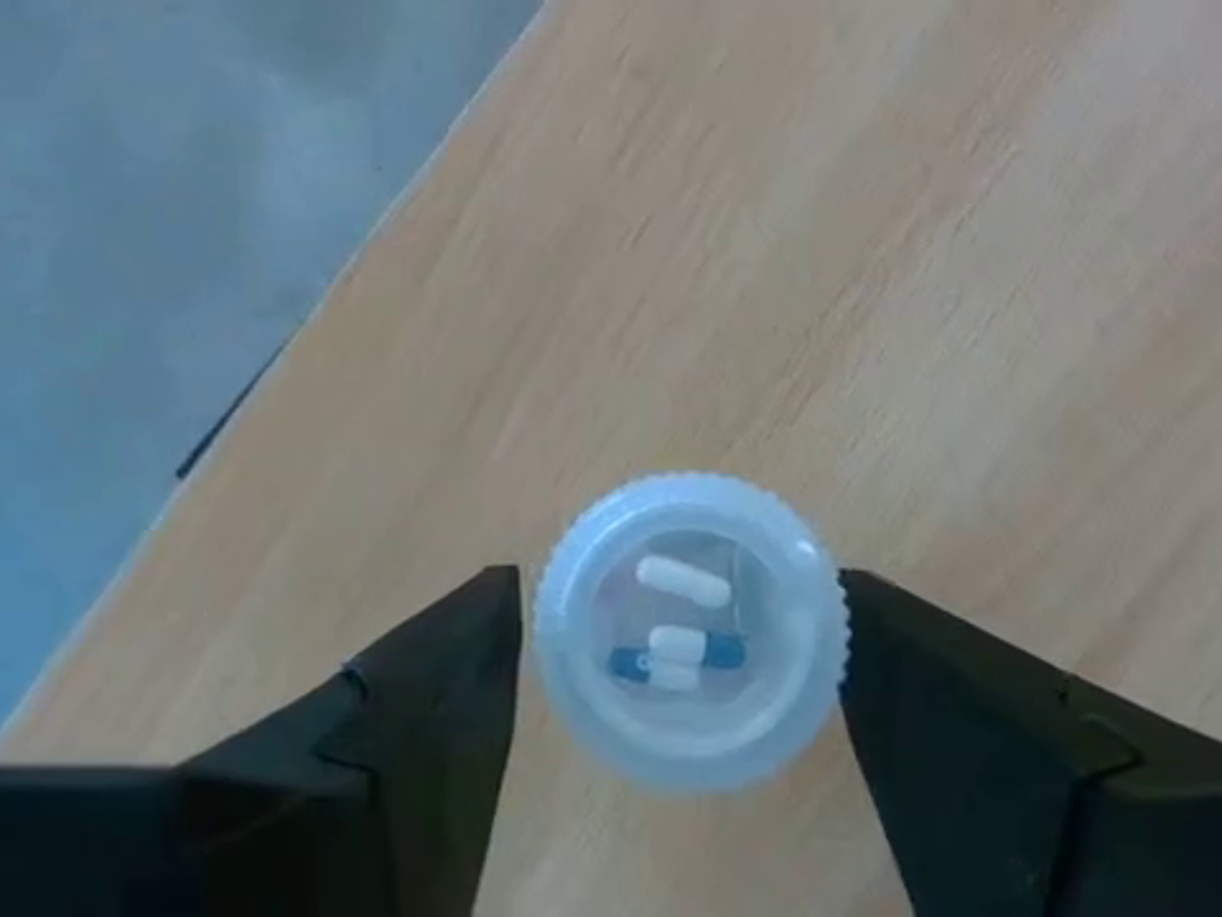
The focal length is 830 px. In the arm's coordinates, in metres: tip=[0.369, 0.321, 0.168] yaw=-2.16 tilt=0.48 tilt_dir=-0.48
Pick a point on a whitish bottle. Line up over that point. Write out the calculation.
Whitish bottle: at (688, 627)
Spot straight below the gripper: (693, 609)
Offset right in the picture ≈ -0.002 m
Offset up in the picture ≈ -0.001 m
Picture right, in the arm's axes = (cos(yaw), sin(yaw)) = (cos(-2.16), sin(-2.16)) = (-0.556, -0.831)
Picture up, in the arm's axes = (-sin(yaw), cos(yaw)) = (0.831, -0.556)
Move = offset right × picture right + offset up × picture up = -0.002 × (-0.556, -0.831) + (-0.001) × (0.831, -0.556) = (0.000, 0.002) m
Target = tip + move = (0.369, 0.321) + (0.000, 0.002) = (0.369, 0.323) m
Length of the move = √(0.000² + 0.002²) = 0.002 m
Already lined up (within 0.02 m)? 0.002 < 0.02, so yes
